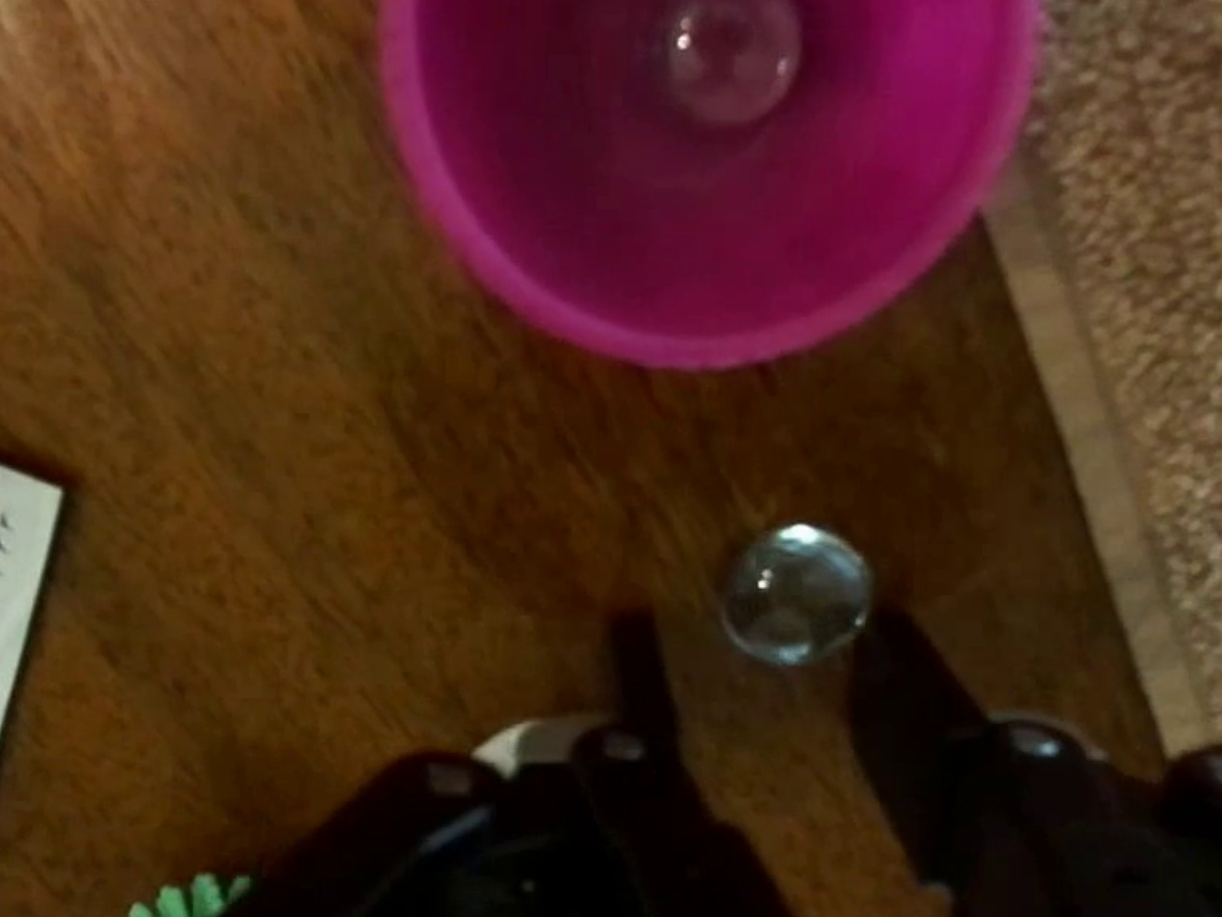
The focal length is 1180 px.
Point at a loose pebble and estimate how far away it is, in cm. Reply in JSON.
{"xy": [796, 596], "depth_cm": 16.5}
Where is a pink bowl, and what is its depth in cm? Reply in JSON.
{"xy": [698, 296], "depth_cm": 12.8}
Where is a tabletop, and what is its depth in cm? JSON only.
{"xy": [159, 193], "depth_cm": 14.3}
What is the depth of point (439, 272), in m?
0.147
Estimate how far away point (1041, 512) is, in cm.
16.0
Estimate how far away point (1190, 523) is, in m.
0.160
